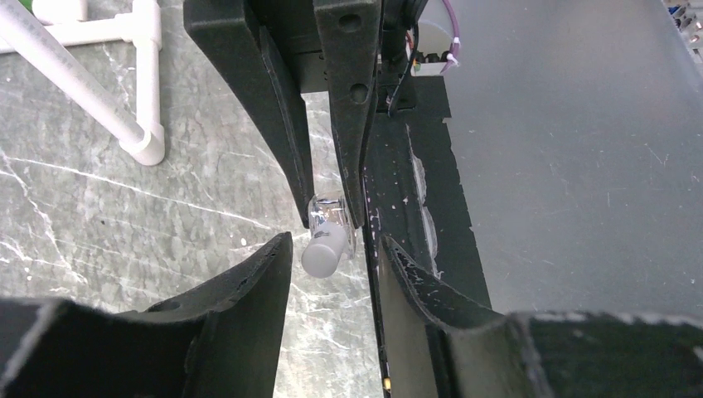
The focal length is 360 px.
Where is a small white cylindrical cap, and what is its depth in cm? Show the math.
Location: (323, 252)
Opposite edges: (309, 242), (340, 257)
Span in pixels = √((340 − 309)² + (257 − 242)²) = 34 px
Real span ≈ 1.5 cm
Depth = focal length × real span / span in pixels = 360 × 1.5 / 34 = 15.9 cm
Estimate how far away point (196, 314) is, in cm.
6.9
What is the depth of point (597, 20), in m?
0.53
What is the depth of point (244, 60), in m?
0.12
